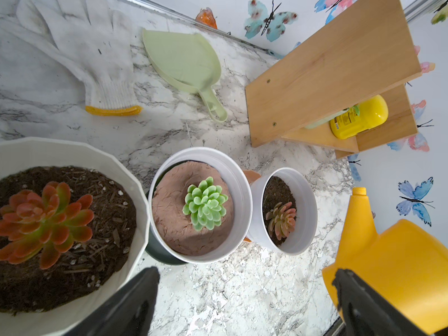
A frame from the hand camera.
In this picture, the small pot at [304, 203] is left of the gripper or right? right
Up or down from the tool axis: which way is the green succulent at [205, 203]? down
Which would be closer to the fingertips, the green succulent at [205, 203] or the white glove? green succulent
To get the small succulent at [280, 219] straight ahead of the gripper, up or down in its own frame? down
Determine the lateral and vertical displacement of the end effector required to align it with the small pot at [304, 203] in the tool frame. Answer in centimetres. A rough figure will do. 11 right; 12 down
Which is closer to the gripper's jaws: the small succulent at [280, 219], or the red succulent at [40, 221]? red succulent
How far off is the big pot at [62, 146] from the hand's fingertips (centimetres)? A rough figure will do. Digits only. 18
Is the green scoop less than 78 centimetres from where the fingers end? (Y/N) Y
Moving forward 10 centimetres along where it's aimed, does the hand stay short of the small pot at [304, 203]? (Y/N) Y
